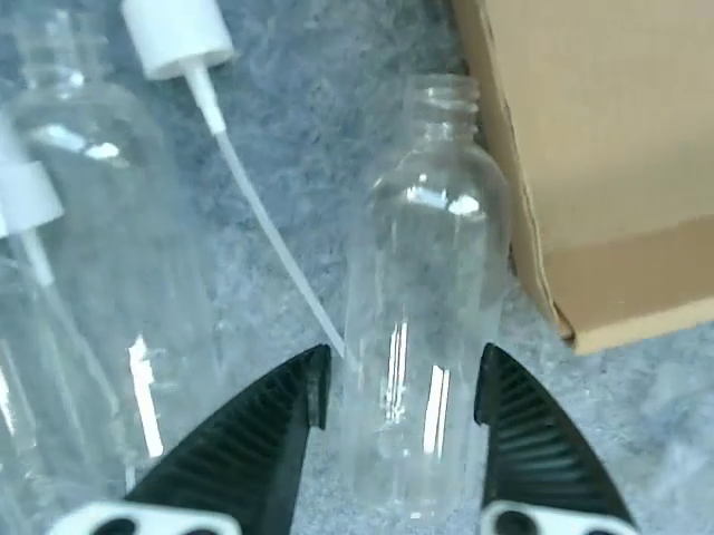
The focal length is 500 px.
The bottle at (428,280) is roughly 0.050 meters across.
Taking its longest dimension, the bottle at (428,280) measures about 0.150 meters.
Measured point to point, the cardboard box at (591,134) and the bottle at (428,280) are 0.063 meters apart.
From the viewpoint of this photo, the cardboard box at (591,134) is 0.144 meters away.
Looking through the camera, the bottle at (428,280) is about 0.158 meters away.
